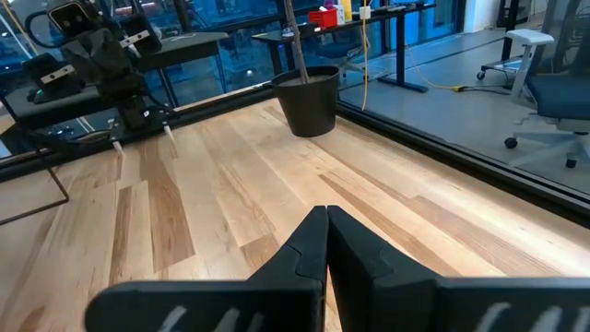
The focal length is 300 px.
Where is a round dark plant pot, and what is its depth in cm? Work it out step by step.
Pixel: (308, 100)
Endpoints: (282, 107), (338, 96)
Span in pixels = sqrt((338 - 282)^2 + (107 - 96)^2) = 57 px
Real span: about 9.8 cm
Distance from the camera = focal length * real span / span in pixels = 300 * 9.8 / 57 = 51.6 cm
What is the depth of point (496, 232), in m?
0.283
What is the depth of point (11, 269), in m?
0.356
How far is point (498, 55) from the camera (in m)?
3.832
